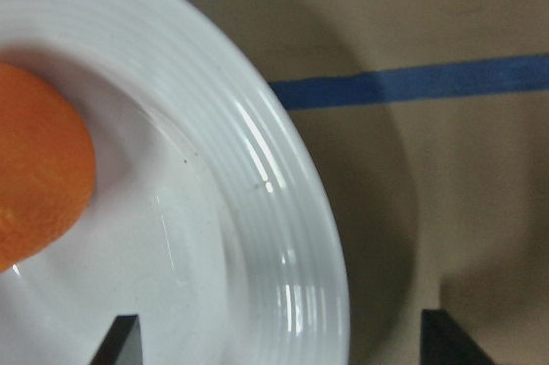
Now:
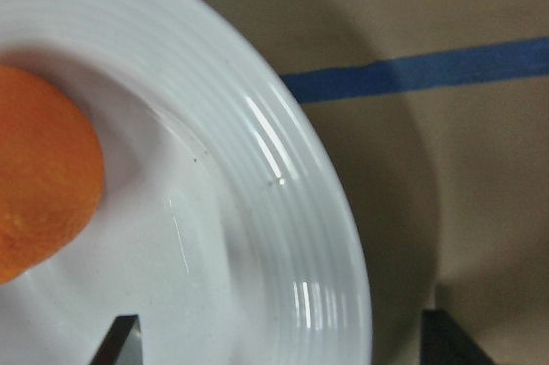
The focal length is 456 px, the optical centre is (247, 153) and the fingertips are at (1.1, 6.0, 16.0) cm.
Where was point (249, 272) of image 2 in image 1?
[233, 272]
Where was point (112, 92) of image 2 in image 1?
[106, 92]
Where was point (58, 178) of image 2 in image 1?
[51, 174]
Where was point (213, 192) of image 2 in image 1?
[201, 193]
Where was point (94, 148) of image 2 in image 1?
[86, 146]
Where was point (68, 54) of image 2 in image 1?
[65, 54]
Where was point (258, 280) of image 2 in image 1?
[242, 279]
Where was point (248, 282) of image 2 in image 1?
[232, 281]
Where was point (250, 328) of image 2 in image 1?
[233, 326]
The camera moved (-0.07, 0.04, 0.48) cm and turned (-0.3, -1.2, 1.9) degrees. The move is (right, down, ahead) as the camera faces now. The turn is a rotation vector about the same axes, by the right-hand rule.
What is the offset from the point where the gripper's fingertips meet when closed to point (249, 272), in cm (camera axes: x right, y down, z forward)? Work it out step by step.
In image 1: (233, 272)
Lens distortion: small
Without the rotation = (233, 272) rotated by (0.3, 1.2, -1.9) degrees = (246, 270)
Disparity in x = 246 - 249 = -3 px, too small to triangulate
Depth: about 15.3 cm
Right of the camera = (x - centre x) * depth / focal length = (249 - 247) * 15.3 / 456 = 0.1 cm
Down from the camera = (y - centre y) * depth / focal length = (272 - 153) * 15.3 / 456 = 4.0 cm
From the fingertips = (right, down, depth) - fingertips = (0.1, 4.0, 15.3) - (1.1, 6.0, 16.0) = (-1.0, -2.0, -0.7) cm
Between the fingers? no
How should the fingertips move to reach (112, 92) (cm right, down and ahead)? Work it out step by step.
In image 1: (106, 92)
Lens distortion: small
Without the rotation = (106, 92) rotated by (0.3, 1.2, -1.9) degrees = (114, 94)
Disparity in x = 114 - 112 = 2 px, too small to triangulate
Depth: about 15.8 cm
Right of the camera = (x - centre x) * depth / focal length = (112 - 247) * 15.8 / 456 = -4.7 cm
Down from the camera = (y - centre y) * depth / focal length = (92 - 153) * 15.8 / 456 = -2.1 cm
From the fingertips = (right, down, depth) - fingertips = (-4.7, -2.1, 15.8) - (1.1, 6.0, 16.0) = (-5.8, -8.1, -0.2) cm
Between the fingers? no
